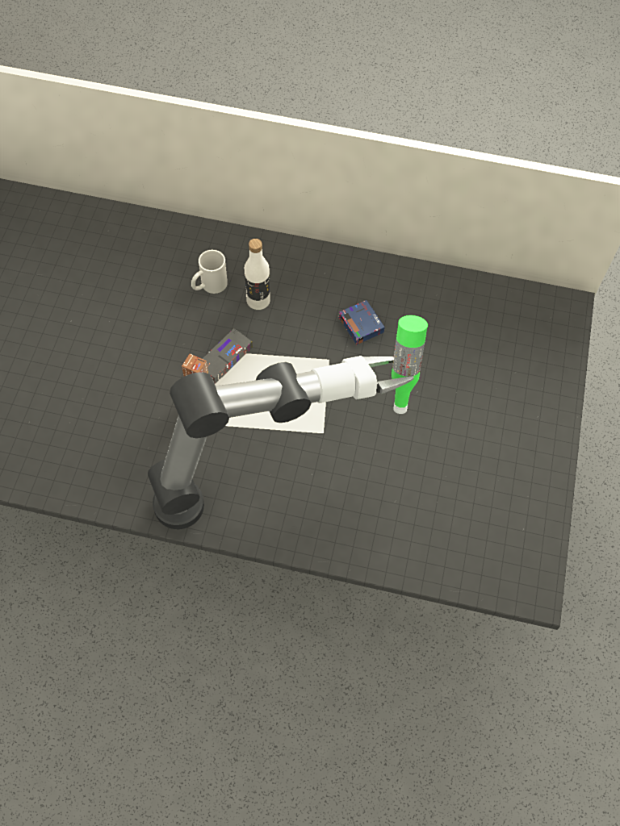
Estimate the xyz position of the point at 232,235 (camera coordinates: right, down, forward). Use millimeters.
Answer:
(-208, -472, 2513)

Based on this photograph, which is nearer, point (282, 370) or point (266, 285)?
point (282, 370)

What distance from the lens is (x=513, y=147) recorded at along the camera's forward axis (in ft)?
11.550

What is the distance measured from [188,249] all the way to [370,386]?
790 mm

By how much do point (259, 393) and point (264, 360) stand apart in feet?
1.603

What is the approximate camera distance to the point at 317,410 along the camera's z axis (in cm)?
227.1

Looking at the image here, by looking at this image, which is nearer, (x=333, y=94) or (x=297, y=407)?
(x=297, y=407)

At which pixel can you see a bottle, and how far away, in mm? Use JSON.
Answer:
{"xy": [257, 277], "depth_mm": 2281}

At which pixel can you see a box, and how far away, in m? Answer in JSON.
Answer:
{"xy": [227, 354], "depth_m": 2.306}

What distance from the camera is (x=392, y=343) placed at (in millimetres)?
2365

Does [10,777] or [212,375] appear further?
[10,777]

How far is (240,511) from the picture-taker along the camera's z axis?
214.7 centimetres

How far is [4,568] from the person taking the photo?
2727 millimetres

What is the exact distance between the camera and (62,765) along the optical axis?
2479mm

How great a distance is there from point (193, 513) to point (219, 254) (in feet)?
2.229

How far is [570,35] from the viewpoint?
3.806 metres

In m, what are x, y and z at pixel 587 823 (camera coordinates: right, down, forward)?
(0.716, 1.060, 2.436)

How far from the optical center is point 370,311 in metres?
2.376

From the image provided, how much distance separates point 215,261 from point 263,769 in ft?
4.371
